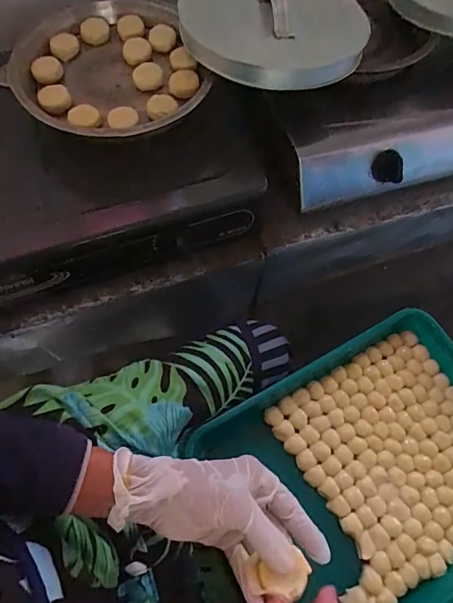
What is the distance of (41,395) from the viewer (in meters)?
0.464

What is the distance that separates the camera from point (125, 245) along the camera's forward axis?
0.559m

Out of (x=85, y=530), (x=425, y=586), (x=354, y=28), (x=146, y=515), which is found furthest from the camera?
(x=354, y=28)

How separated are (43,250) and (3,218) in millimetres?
65

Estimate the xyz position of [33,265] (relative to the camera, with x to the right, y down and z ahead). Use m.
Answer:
(-0.235, -0.045, 0.531)

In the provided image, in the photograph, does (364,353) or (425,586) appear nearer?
(425,586)

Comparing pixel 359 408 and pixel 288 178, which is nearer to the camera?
pixel 359 408

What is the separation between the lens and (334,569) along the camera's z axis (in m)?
0.485

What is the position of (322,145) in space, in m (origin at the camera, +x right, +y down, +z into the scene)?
(0.131, -0.214, 0.588)

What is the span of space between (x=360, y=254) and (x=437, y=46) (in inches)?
12.85

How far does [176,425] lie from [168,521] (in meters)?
0.129

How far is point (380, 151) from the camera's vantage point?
0.617 meters

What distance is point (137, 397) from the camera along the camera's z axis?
47.0 centimetres

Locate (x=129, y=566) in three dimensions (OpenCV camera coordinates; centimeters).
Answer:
(-9.5, 25.9, 43.8)

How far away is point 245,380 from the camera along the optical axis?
0.515m

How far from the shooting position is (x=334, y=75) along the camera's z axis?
0.541m

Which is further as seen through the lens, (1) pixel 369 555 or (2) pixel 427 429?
(2) pixel 427 429

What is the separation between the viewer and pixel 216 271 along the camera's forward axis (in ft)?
2.155

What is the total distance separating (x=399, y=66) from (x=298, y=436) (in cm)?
50.2

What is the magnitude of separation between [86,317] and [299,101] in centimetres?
41.7

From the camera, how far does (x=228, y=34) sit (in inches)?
22.18

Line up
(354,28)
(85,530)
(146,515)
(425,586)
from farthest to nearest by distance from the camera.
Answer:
1. (354,28)
2. (425,586)
3. (85,530)
4. (146,515)

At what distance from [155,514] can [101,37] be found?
2.036 feet
